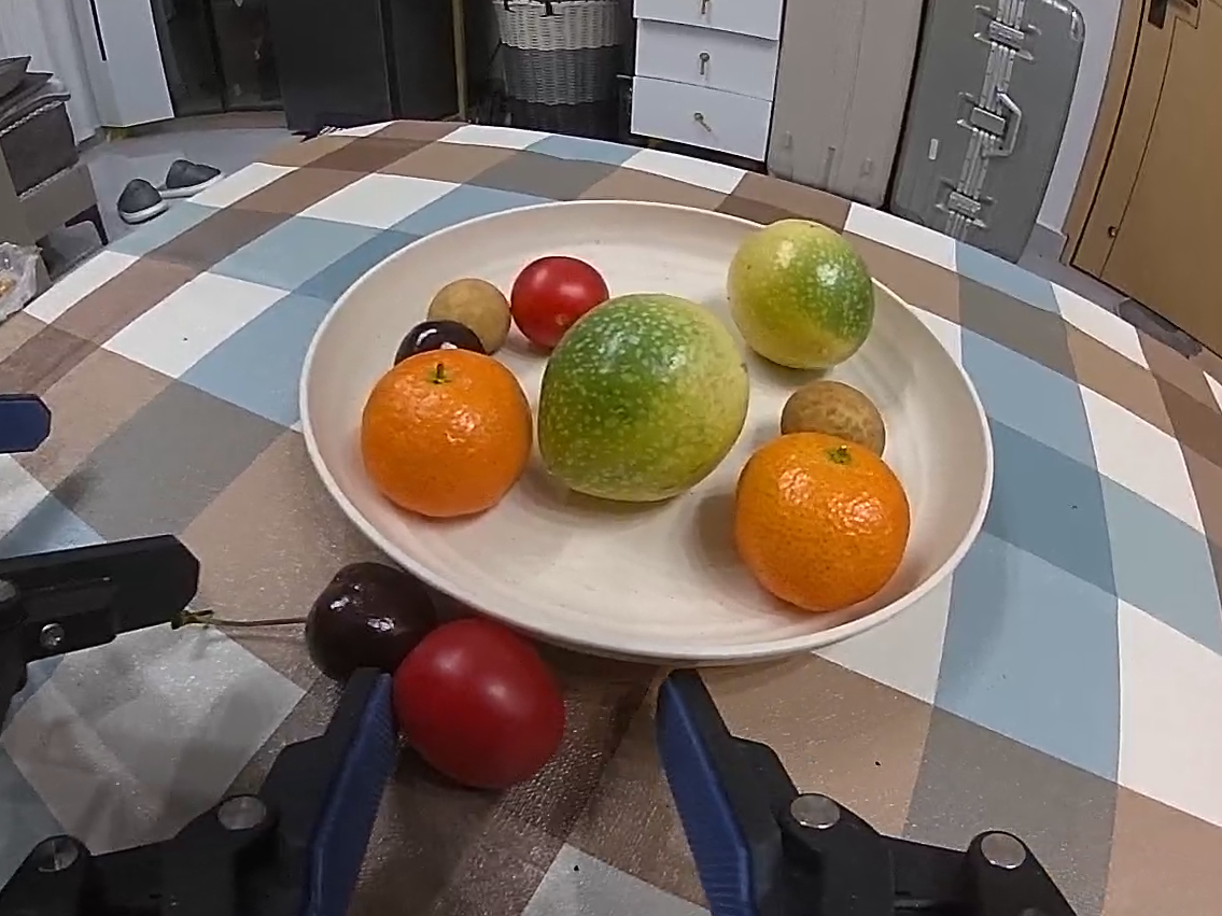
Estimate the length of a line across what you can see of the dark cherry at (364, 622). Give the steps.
Physical span ≈ 2.7 cm
Edge pixels: (320, 670), (410, 574)
Span in pixels = √((410 − 320)² + (670 − 574)²) = 132 px
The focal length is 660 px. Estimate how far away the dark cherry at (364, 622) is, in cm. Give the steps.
Depth = focal length × physical span ÷ span in pixels = 660 × 2.7 ÷ 132 = 13.5 cm
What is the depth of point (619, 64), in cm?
152.8
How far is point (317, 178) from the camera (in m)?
0.35
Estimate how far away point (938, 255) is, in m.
0.28
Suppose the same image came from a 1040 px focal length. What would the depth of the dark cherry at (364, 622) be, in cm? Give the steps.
Depth = focal length × physical span ÷ span in pixels = 1040 × 2.7 ÷ 132 = 21.3 cm
